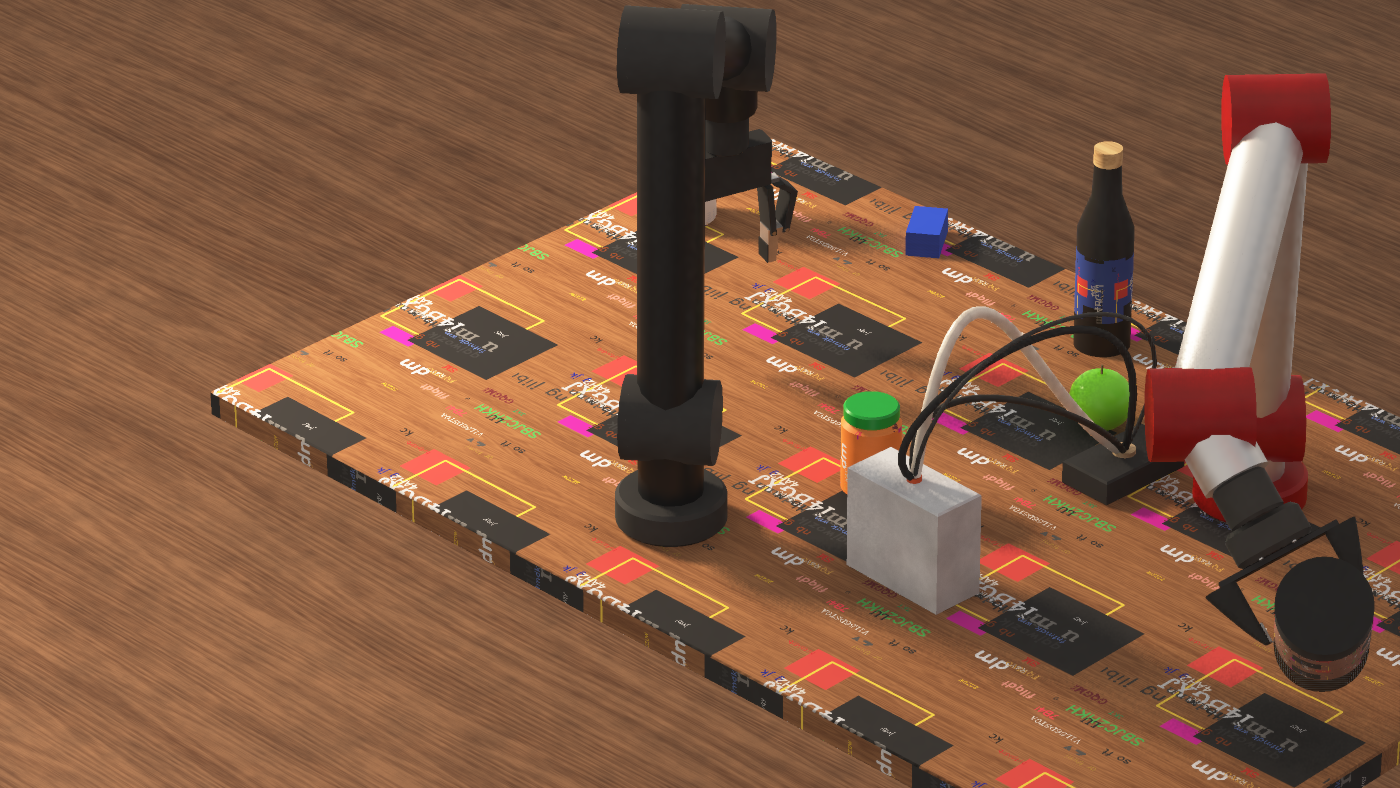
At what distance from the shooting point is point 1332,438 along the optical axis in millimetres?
5571

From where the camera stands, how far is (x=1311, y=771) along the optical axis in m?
5.043

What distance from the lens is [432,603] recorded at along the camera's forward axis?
269.19 inches

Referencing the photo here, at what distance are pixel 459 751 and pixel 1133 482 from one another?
1339 millimetres

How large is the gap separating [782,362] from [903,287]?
0.685ft

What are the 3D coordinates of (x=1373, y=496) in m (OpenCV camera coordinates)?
(0.675, 0.103, 5.471)

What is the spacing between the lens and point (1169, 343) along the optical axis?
5.745 m

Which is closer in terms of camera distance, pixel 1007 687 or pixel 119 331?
pixel 1007 687

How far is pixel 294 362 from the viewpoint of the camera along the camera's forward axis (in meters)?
5.722

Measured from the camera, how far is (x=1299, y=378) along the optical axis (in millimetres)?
5406

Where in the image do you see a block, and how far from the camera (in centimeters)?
(926, 232), 590.3 centimeters

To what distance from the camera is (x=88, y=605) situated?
269.23 inches

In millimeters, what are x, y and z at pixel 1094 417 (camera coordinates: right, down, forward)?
(401, 24, 5556)

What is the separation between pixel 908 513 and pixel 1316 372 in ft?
7.121

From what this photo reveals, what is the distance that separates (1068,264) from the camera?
7599 millimetres

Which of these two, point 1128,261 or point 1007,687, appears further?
point 1128,261

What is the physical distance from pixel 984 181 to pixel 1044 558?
2.489 metres

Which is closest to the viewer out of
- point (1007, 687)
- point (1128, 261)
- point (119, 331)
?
point (1007, 687)
